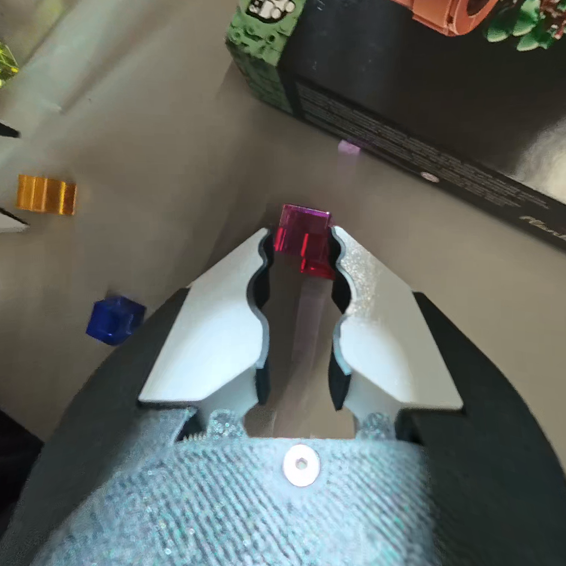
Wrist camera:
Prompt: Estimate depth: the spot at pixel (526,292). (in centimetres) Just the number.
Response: 17.7

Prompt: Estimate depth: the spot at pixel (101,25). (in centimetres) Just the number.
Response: 21.8

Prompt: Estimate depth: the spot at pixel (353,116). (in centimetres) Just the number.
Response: 14.3

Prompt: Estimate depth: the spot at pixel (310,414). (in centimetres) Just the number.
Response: 22.0

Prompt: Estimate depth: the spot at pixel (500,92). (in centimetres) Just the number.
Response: 11.6

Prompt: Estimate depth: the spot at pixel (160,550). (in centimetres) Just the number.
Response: 4.6

